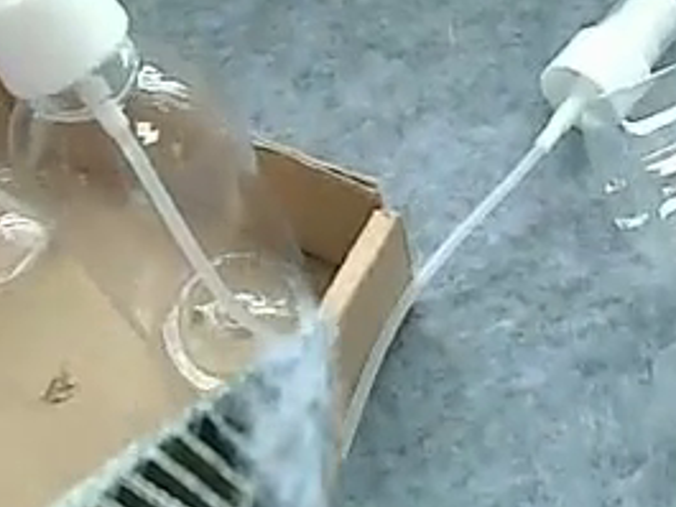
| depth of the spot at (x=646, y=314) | 25.5 cm |
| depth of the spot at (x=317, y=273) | 28.4 cm |
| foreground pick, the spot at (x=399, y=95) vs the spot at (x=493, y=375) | the spot at (x=493, y=375) |
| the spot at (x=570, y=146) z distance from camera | 27.8 cm |
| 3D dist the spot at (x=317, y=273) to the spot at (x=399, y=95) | 5.2 cm |
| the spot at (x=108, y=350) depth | 28.0 cm |
